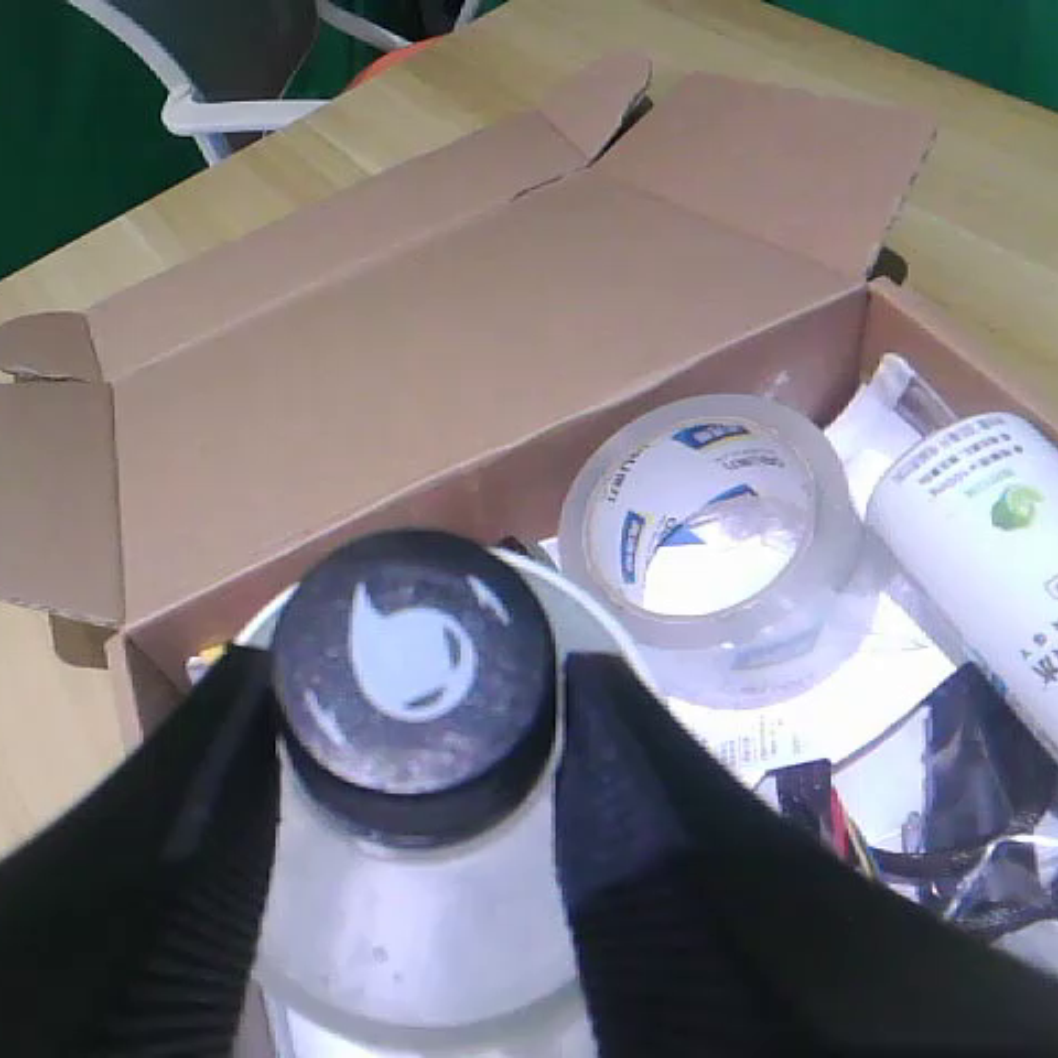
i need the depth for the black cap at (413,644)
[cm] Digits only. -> 10.8
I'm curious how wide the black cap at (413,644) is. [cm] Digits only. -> 2.8
